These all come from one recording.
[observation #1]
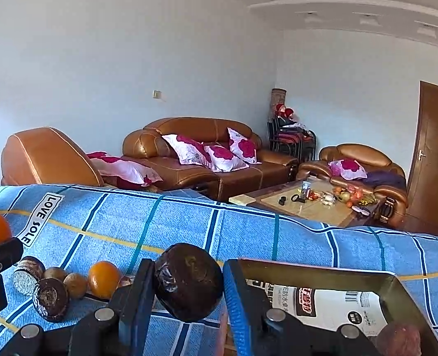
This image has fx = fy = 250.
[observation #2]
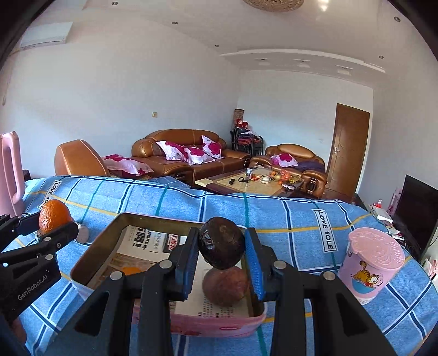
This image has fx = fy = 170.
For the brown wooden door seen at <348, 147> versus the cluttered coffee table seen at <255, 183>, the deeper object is the brown wooden door.
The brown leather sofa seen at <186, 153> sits 2383 mm from the camera.
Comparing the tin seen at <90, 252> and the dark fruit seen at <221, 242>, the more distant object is the tin.
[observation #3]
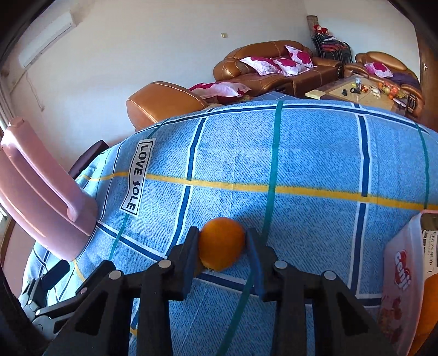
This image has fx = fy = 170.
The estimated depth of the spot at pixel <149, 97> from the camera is 815 mm.
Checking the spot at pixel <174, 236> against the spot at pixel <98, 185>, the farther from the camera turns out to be the spot at pixel <98, 185>.
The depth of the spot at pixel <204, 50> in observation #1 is 2987 mm.
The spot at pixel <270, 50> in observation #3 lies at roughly 1766 mm from the camera.
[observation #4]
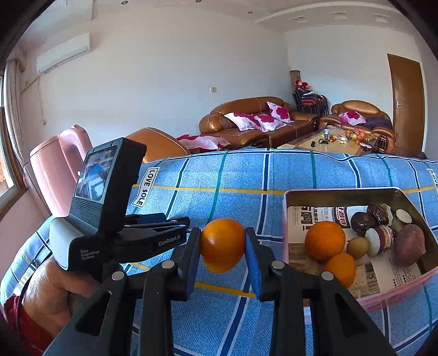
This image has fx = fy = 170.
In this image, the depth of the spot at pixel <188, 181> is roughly 304 mm.
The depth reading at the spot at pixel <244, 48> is 2362 mm.
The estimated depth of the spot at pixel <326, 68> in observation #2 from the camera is 2459 mm.
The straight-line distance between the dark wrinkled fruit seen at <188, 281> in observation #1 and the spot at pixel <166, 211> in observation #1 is 220 mm.
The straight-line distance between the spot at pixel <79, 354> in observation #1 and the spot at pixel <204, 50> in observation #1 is 3399 mm.
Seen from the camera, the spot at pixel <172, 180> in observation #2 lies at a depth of 1482 mm.
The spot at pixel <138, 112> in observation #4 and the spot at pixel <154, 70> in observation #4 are 654 mm apart.
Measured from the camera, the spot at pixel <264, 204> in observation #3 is 128 mm away.
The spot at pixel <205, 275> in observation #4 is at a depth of 169 mm.
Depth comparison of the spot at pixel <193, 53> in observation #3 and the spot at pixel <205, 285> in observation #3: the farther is the spot at pixel <193, 53> in observation #3.
